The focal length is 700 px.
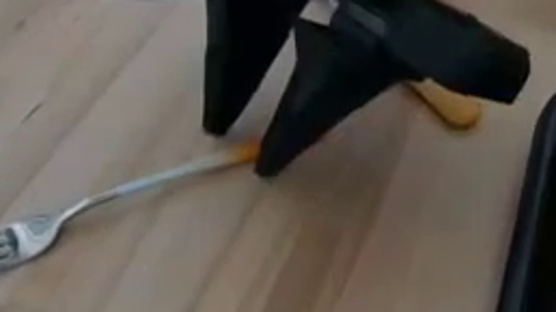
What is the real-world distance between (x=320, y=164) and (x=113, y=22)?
0.500ft

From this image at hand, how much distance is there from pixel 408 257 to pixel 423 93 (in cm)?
9.9

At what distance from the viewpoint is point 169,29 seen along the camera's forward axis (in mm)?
395

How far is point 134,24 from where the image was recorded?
1.312 feet

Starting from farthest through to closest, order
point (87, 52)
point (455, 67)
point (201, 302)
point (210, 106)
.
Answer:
point (87, 52), point (210, 106), point (201, 302), point (455, 67)

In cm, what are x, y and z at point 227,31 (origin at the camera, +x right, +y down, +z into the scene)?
(-1.9, -5.0, 30.7)

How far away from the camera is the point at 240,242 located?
0.286 m

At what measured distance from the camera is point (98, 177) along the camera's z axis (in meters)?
0.319

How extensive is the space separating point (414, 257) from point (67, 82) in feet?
0.629

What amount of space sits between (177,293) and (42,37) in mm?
183

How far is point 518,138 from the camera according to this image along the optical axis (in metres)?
0.316

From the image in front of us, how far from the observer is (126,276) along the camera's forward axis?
278mm

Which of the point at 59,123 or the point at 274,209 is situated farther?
the point at 59,123

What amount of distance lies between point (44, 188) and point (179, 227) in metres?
0.061

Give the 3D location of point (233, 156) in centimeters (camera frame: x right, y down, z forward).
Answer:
(-1.8, 0.1, 31.8)

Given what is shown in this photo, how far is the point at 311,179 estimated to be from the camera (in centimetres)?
30.8

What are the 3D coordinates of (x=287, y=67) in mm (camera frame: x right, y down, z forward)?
(6, -43, 360)

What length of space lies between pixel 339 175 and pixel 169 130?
8.2 centimetres

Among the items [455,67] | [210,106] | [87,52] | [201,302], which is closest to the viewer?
[455,67]

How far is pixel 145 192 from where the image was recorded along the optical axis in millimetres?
310

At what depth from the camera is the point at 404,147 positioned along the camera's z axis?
0.318 m

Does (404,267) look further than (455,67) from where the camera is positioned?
Yes

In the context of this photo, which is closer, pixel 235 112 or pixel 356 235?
pixel 356 235
